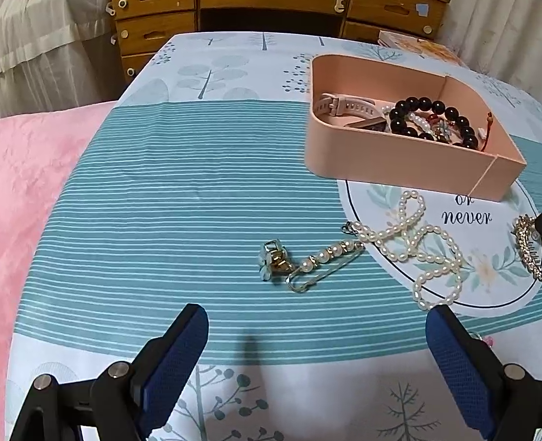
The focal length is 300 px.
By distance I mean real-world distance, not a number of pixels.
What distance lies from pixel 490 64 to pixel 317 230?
0.85 meters

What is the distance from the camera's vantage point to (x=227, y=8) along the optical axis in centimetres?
81.9

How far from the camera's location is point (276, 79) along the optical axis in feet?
0.99

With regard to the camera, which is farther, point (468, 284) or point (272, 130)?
point (272, 130)

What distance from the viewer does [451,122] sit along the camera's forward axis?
0.25 m

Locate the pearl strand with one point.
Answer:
(418,243)

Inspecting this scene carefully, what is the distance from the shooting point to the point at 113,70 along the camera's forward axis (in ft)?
3.38

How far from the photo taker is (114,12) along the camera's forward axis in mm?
786

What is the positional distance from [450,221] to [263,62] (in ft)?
0.90

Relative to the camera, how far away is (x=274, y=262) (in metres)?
0.16

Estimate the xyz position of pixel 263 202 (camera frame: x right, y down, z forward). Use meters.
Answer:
(-0.005, -0.012, 0.200)

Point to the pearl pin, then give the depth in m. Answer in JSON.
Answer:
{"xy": [309, 263], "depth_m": 0.168}

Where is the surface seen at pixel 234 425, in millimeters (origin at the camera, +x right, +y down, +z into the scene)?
(-21, 98, 121)

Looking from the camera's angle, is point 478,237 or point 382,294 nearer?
point 382,294

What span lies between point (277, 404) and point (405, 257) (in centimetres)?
11.4

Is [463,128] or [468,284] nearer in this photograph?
[468,284]

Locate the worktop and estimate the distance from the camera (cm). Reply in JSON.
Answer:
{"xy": [158, 199], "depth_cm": 20.1}

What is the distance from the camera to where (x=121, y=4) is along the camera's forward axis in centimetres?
76.5

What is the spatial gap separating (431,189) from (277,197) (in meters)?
0.12

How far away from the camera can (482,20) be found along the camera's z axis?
1.969ft
